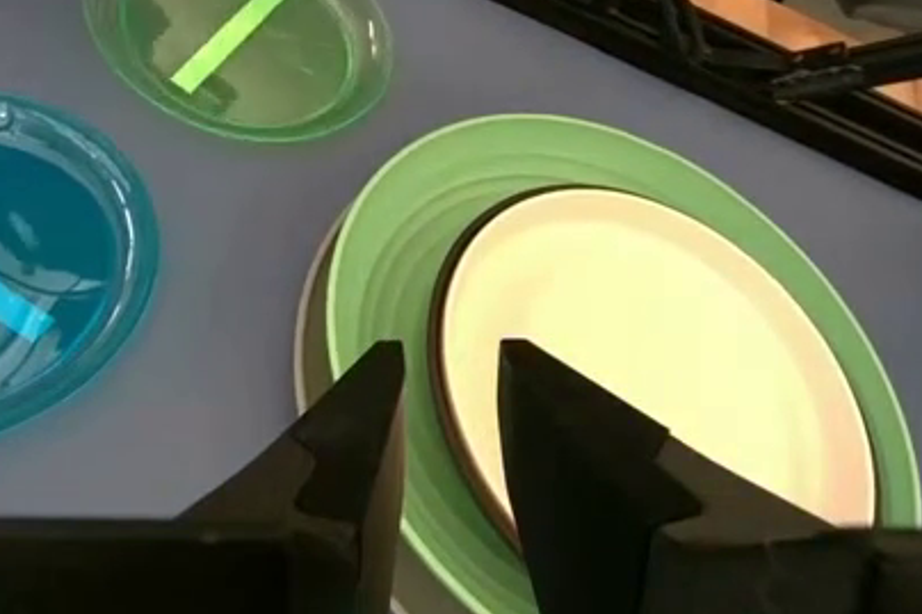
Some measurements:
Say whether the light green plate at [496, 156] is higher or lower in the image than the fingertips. Higher.
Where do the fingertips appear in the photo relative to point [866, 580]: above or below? Above.
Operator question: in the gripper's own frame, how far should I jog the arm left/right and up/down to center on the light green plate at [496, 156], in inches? Right: 1.7 inches and down: 1.0 inches.
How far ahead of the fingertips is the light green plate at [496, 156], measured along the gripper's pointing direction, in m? 0.243 meters.
